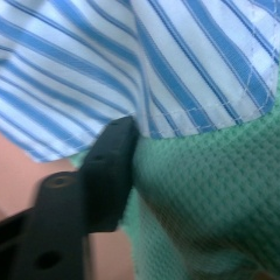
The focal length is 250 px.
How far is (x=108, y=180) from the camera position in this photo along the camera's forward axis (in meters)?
0.078

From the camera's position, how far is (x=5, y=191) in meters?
0.157

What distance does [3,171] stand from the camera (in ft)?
0.510

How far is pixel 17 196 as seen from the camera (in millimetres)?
153

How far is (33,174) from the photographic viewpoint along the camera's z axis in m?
0.145
